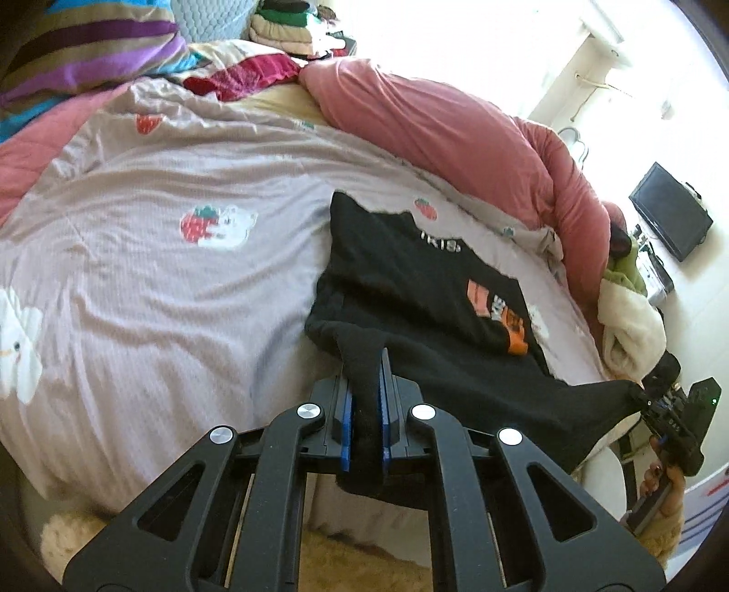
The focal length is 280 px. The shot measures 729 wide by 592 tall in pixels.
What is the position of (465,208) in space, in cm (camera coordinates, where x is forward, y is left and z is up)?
(64.7, -25.3, 20.6)

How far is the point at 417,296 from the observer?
1.080 feet

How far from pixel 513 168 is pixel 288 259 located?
614 mm

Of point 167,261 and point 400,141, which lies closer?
point 167,261

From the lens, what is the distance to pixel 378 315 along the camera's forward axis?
30.1 cm

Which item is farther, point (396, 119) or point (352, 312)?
point (396, 119)

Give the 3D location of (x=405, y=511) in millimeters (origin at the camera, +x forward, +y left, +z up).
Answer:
(179, -35, -183)

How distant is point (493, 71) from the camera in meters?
2.084

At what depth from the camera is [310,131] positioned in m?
0.531

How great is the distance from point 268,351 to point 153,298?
11.9cm

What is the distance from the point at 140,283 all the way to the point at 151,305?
0.031 meters

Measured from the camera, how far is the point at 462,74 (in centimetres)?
218.6

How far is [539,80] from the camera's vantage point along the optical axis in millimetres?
1954

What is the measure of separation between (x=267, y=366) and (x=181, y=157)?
0.344 metres

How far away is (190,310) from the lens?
0.208m

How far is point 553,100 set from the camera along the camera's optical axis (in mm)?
2091

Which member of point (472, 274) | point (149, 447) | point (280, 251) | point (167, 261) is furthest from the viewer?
point (472, 274)
